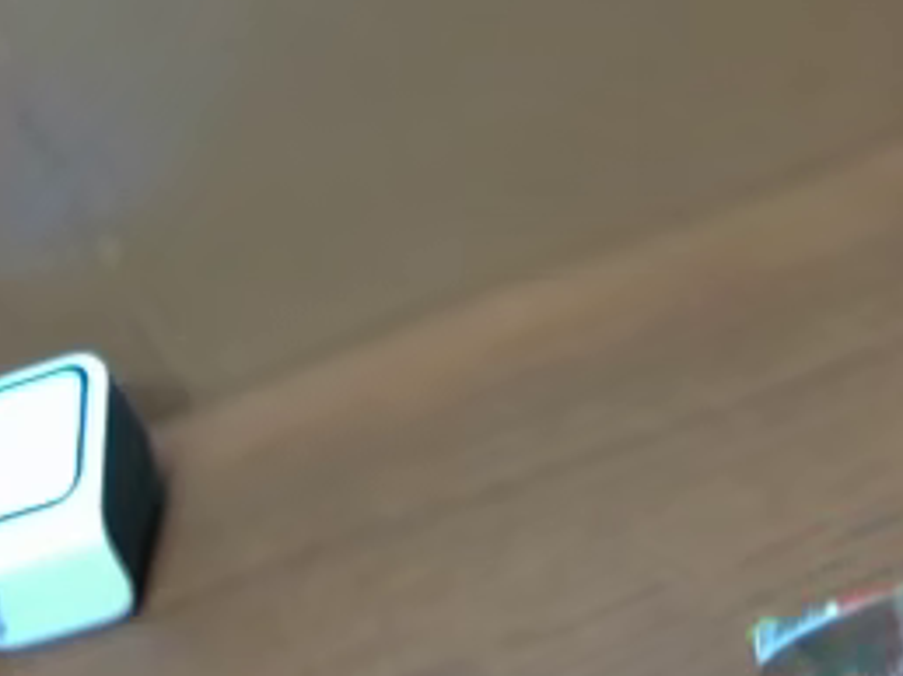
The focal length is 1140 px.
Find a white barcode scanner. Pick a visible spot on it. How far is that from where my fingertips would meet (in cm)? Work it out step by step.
Where the fingertips would meet: pixel (453, 649), depth ≈ 9.5 cm
White barcode scanner: pixel (50, 520), depth ≈ 54.4 cm
Forward = object depth - fingertip depth = 54.4 - 9.5 = 44.9 cm
Right of the fingertips ≈ -19.4 cm
Down from the fingertips ≈ 10.3 cm
Straight-line distance = √(forward² + right² + down²) = √(44.9² + (-19.4)² + 10.3²) = 50.0 cm
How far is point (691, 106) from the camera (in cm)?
65.5
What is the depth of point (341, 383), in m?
0.67
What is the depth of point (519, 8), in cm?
61.6
